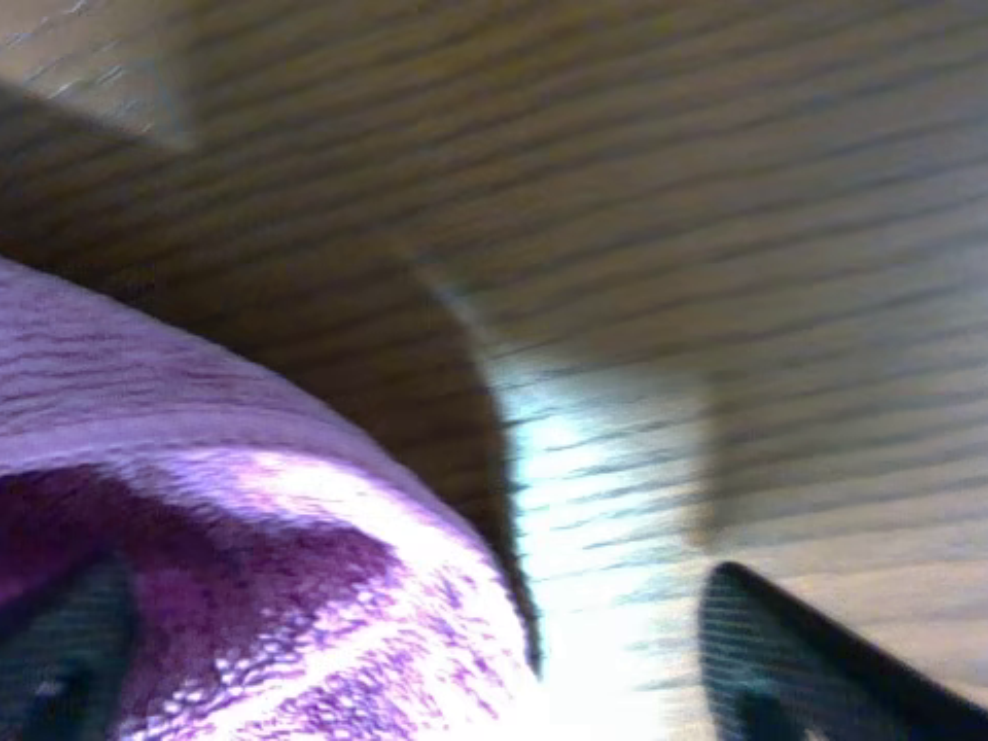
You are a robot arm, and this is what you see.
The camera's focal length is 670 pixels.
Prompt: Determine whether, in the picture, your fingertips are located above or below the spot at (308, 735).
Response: Above.

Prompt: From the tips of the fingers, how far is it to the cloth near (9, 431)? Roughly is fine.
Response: 0.06 meters.

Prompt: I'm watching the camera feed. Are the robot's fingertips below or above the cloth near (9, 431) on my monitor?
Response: Below.

